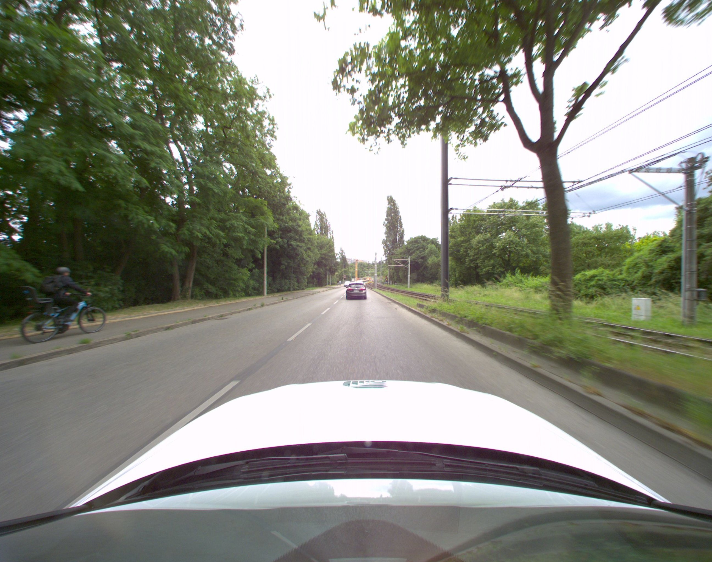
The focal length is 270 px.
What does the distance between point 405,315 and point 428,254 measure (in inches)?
1942

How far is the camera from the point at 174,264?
51.7ft

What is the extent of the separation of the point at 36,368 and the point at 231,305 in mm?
11441

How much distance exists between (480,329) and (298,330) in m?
5.43

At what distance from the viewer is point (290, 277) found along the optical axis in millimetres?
34983

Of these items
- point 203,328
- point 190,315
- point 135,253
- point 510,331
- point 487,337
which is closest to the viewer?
point 510,331

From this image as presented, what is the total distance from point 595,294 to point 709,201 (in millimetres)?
7731

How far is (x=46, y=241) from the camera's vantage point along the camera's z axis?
11.0 m

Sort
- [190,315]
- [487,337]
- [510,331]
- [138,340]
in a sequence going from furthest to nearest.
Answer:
[190,315] → [138,340] → [487,337] → [510,331]

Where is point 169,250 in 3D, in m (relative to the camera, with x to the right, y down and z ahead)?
(-8.79, -1.31, 12.26)

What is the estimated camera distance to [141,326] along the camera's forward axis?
891cm

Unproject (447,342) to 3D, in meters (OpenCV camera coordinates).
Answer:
(2.14, 1.54, 6.55)

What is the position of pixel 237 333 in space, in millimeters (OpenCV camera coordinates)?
(-3794, 1650, 8190)

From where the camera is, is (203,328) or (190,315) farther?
(190,315)

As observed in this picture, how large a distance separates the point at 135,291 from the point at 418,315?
15.3m

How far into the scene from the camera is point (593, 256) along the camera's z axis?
98.9 ft

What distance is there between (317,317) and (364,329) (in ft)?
12.2

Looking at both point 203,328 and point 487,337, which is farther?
point 203,328

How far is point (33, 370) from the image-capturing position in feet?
16.0

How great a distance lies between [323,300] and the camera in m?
23.2

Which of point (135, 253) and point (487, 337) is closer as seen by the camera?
point (487, 337)

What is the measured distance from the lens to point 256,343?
6.86 meters

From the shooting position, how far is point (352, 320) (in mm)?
10805
